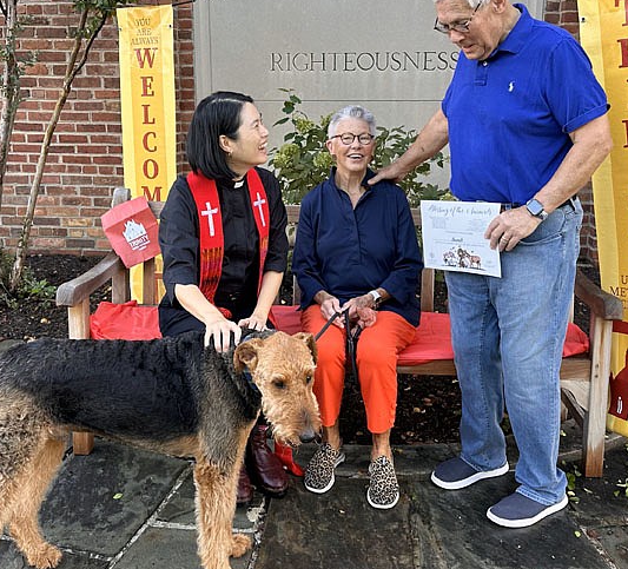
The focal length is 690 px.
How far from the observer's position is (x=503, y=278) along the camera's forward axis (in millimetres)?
2773

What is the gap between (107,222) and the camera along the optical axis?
12.7ft

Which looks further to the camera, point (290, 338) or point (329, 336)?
point (329, 336)

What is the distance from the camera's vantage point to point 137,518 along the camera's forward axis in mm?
2936

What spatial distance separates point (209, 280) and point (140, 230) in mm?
1062

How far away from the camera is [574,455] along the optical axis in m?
3.46

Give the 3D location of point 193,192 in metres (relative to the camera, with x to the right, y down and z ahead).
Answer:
(-0.52, -0.39, 2.96)

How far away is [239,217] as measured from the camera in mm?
3048

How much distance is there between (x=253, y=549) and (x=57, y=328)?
292 centimetres

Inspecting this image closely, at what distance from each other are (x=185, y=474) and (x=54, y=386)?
3.69ft

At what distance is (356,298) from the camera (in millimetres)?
3285

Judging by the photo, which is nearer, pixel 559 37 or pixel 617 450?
pixel 559 37

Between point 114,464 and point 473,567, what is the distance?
5.71 feet

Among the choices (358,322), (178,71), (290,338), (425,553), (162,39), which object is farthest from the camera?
(178,71)

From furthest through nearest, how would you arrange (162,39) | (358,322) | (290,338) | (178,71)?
1. (178,71)
2. (162,39)
3. (358,322)
4. (290,338)

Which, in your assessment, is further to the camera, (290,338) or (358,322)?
(358,322)

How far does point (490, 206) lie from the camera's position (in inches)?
106

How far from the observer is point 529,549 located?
2.73m

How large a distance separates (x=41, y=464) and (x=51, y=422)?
35 cm

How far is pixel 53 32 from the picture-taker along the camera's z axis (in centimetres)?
623

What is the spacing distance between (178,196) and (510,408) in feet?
5.51

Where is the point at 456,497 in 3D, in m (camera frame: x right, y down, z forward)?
(0.64, 0.96, 3.11)

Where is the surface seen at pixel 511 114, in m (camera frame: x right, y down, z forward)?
(0.74, -0.64, 2.57)
